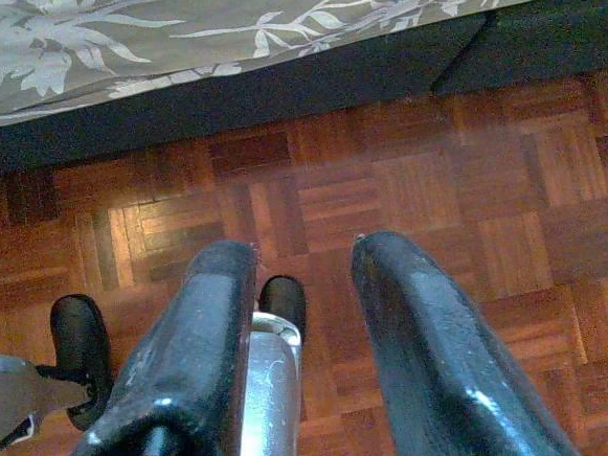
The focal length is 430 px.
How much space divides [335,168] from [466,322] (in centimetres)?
64.7

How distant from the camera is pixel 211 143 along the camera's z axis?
68.8cm

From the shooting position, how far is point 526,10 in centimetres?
46.5

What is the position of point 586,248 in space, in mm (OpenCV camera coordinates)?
(483, 35, 721)

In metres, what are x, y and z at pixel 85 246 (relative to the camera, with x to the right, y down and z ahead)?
(-0.355, 0.030, 0.668)

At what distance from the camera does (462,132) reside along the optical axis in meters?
0.716

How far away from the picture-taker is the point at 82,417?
0.603m

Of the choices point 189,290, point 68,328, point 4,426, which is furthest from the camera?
point 68,328

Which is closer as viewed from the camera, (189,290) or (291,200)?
(189,290)

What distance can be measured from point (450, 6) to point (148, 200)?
510 mm

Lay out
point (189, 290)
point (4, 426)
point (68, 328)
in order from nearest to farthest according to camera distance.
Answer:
point (189, 290) < point (4, 426) < point (68, 328)

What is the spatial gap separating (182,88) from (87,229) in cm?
33.9

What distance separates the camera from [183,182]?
2.239 feet

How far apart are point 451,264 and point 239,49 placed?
19.07 inches

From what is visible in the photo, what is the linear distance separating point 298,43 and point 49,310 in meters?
0.568

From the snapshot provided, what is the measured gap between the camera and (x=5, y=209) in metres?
0.665

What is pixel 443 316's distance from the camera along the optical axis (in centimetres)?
6.4

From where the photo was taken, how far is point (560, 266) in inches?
28.07

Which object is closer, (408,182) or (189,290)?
(189,290)

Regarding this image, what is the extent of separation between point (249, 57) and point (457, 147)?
43.5 cm

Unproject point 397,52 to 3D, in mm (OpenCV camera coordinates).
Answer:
(108, -204, 488)

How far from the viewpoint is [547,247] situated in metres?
0.717

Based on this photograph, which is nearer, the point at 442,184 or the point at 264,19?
the point at 264,19
